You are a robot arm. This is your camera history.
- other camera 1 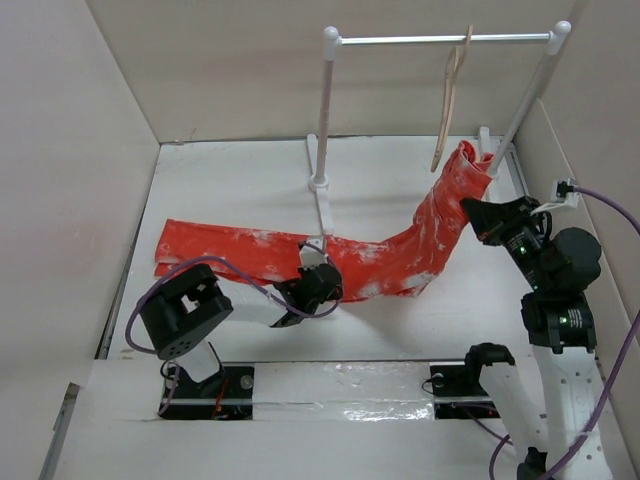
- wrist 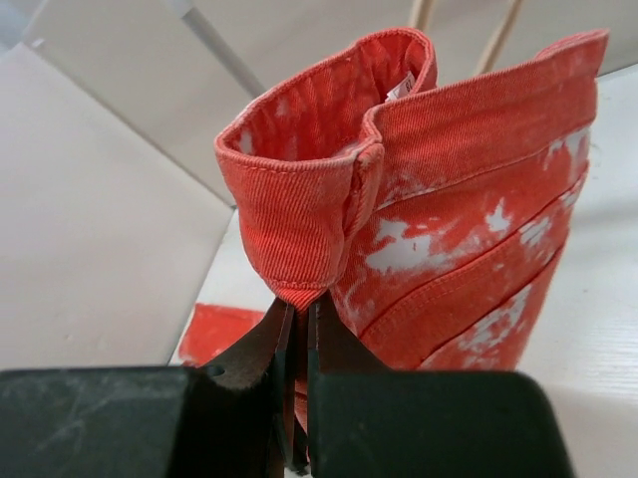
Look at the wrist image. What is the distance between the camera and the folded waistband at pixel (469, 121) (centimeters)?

14.4

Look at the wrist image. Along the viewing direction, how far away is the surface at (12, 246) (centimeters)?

72.4

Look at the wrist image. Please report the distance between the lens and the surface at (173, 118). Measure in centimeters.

90.8

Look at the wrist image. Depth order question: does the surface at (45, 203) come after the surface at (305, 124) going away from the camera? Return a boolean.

true

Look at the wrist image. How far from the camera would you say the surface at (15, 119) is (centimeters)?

75.1

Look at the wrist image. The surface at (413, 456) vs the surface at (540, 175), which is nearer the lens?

surface at (413, 456)

